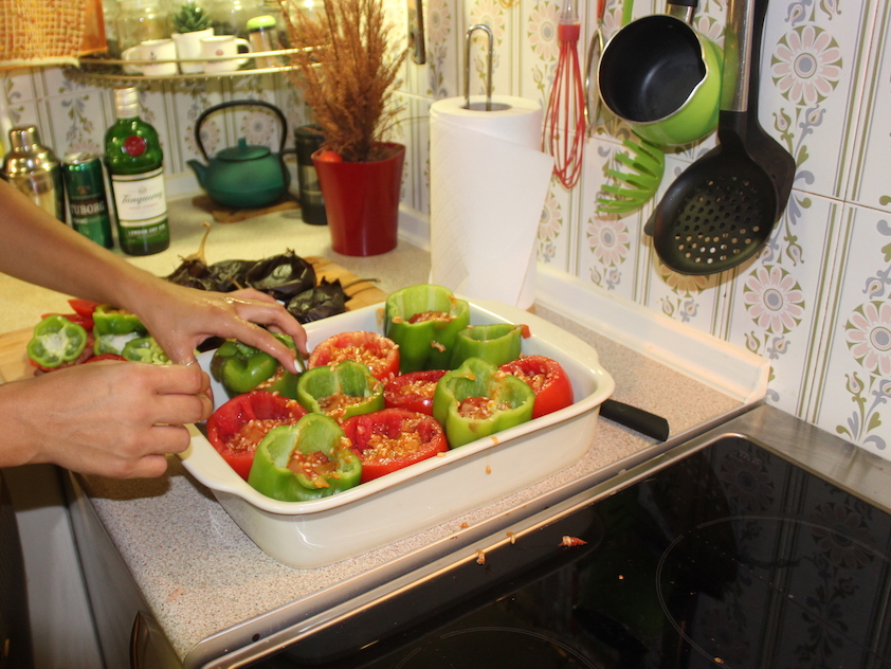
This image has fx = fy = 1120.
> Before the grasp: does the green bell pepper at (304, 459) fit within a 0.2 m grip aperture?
Yes
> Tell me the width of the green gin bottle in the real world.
~0.07 m
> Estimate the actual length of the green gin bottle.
~0.24 m
